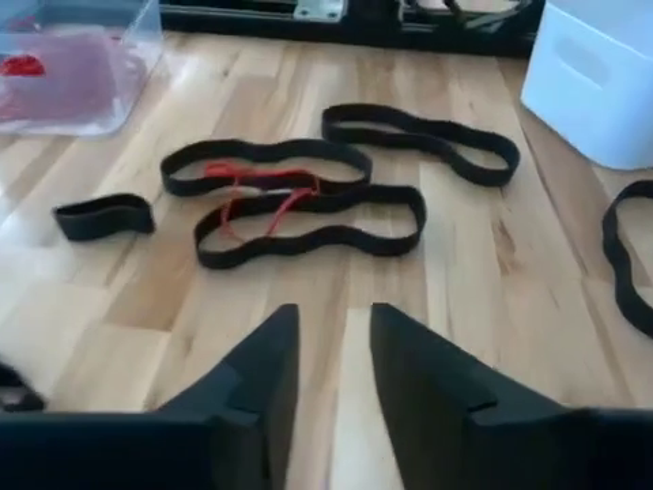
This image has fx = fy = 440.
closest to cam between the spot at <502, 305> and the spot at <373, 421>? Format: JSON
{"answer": "spot at <373, 421>"}
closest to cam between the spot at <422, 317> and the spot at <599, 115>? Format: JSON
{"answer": "spot at <422, 317>"}
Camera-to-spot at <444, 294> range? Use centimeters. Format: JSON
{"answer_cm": 25.1}
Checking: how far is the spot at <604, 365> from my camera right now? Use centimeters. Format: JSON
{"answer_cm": 22.7}
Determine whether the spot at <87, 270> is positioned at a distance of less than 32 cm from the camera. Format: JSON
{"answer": true}
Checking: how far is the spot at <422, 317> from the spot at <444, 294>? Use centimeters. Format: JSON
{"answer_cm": 2.2}
